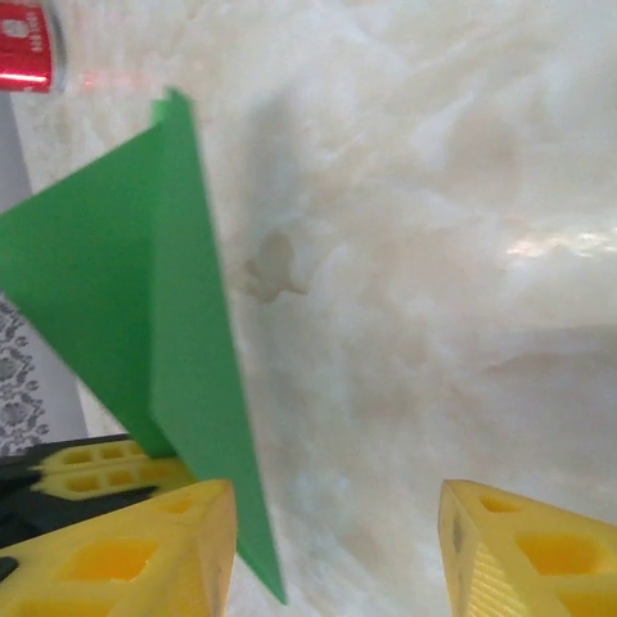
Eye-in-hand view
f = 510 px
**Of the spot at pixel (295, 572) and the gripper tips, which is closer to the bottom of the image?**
The spot at pixel (295, 572) is nearer the bottom of the image than the gripper tips.

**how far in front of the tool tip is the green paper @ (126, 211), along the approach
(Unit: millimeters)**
Estimated 89mm.

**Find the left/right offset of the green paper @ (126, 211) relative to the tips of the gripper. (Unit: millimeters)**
Close to 66mm to the left.

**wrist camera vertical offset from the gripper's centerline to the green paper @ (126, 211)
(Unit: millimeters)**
Offset is 32mm up.

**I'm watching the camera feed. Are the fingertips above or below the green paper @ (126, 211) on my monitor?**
In the image, the fingertips are below the green paper @ (126, 211).

